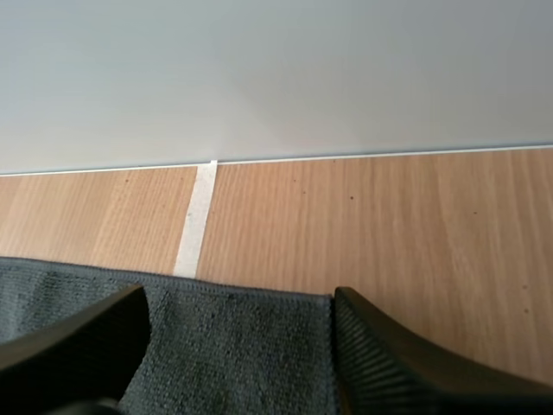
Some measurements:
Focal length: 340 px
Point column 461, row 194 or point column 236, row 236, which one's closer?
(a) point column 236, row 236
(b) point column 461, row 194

(b) point column 461, row 194

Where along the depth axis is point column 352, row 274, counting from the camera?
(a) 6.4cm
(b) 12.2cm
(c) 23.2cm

(b) 12.2cm

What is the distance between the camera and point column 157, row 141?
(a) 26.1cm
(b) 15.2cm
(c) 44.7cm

(b) 15.2cm

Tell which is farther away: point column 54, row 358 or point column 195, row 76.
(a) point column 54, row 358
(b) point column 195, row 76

(b) point column 195, row 76

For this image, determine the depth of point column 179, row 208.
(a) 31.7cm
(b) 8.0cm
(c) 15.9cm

(c) 15.9cm

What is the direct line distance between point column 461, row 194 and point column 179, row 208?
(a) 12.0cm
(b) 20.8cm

(a) 12.0cm

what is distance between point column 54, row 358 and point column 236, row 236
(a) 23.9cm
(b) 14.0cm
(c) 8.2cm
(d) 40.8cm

(c) 8.2cm

